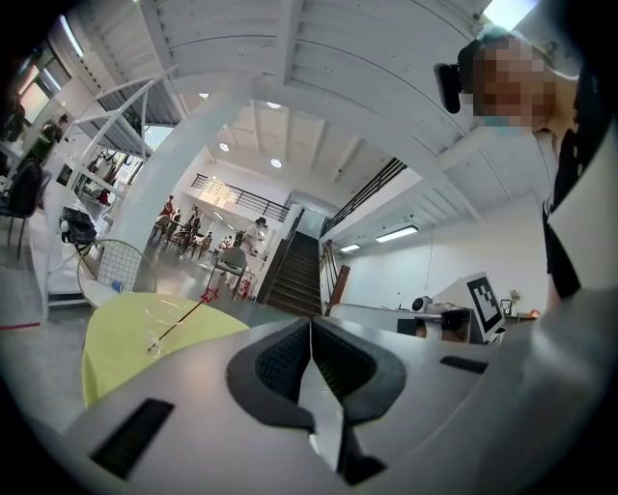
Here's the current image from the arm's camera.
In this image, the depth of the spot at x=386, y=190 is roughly 2.343 m.
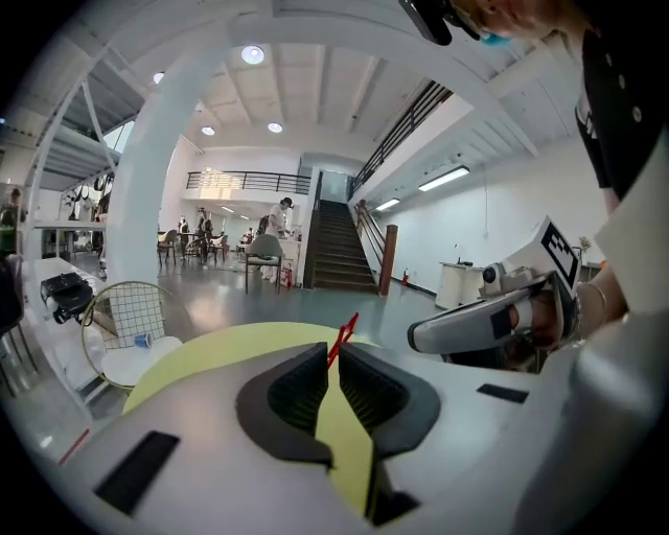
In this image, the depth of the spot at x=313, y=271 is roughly 2.625 m.
